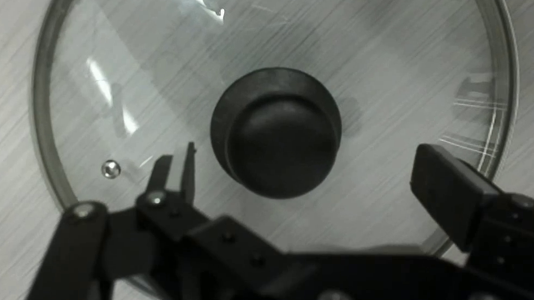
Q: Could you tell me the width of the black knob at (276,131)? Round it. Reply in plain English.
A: I'd put it at 5 cm.
